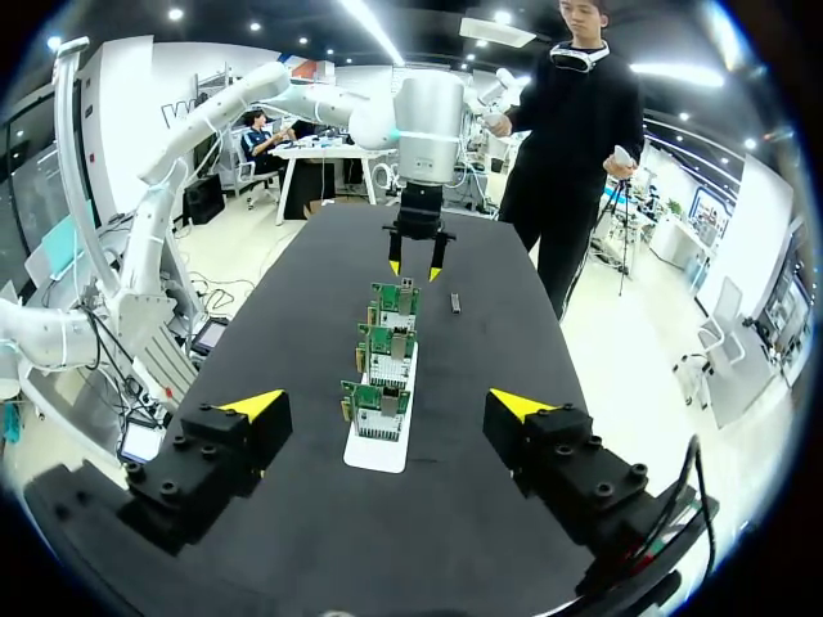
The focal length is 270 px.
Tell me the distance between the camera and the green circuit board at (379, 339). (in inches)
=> Around 11.8 inches.
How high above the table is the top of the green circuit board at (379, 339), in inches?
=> Its top is 5.9 inches up.
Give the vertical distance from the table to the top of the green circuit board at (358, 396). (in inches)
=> Its top is 6.0 inches up.
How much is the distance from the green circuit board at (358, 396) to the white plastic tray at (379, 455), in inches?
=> They're about 5.2 inches apart.
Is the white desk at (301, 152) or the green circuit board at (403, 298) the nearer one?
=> The green circuit board, I think.
